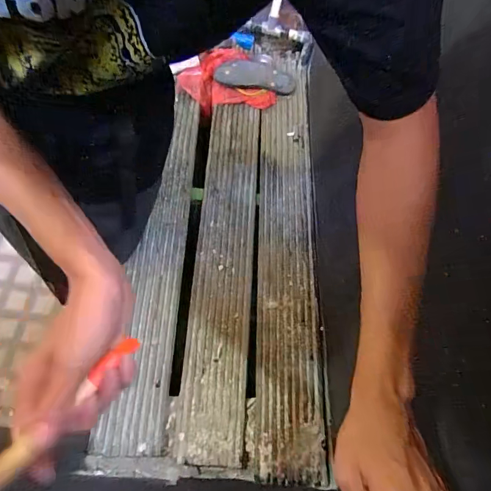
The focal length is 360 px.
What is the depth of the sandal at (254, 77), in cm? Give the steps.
Edge pixels: (215, 69), (295, 81)
Real span ≈ 24.0 cm
Span in pixels = √((295 − 215)² + (81 − 69)²) = 81 px
Depth = focal length × real span / span in pixels = 360 × 24.0 / 81 = 106.7 cm
